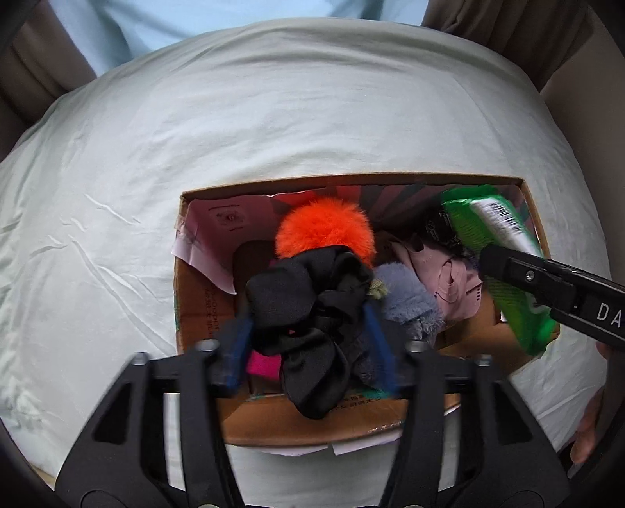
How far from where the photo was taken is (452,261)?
0.19m

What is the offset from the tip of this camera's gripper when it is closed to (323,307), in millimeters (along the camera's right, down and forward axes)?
(6, -4, -21)

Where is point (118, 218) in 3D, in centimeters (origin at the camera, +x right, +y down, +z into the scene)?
(-25.1, -3.2, 23.8)

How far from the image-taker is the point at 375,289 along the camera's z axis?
14.2 cm

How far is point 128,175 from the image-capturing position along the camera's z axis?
26.0 cm

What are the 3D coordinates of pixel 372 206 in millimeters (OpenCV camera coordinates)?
(49, -29, 184)

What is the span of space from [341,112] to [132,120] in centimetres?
36.9

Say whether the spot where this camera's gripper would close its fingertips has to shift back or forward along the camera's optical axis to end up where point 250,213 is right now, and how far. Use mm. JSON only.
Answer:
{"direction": "forward", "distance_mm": 42}

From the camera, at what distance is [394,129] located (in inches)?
11.78

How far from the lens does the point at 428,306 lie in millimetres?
143

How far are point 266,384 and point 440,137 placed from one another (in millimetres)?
392

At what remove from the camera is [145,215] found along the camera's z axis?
24.1 cm

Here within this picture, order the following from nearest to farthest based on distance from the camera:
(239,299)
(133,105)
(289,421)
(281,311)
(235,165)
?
(281,311) → (289,421) → (239,299) → (235,165) → (133,105)

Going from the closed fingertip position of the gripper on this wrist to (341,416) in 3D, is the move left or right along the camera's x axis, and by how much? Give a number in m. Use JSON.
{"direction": "right", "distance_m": 0.021}

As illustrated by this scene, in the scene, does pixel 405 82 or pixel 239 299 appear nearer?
pixel 239 299

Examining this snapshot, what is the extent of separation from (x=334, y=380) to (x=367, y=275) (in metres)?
0.06

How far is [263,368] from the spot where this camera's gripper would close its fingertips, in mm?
78

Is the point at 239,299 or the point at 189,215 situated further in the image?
the point at 239,299

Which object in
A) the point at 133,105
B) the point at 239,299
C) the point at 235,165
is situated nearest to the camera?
the point at 239,299

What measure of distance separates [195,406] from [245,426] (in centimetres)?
10.7

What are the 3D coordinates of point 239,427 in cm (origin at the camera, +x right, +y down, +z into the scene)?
(-4.8, 12.3, 11.9)

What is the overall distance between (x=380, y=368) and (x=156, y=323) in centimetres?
22.9

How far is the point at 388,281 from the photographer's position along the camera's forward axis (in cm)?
15.6

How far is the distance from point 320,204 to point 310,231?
0.02 metres

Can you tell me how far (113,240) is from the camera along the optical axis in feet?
0.75

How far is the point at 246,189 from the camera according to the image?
153 mm

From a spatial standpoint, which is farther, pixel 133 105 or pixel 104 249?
pixel 133 105
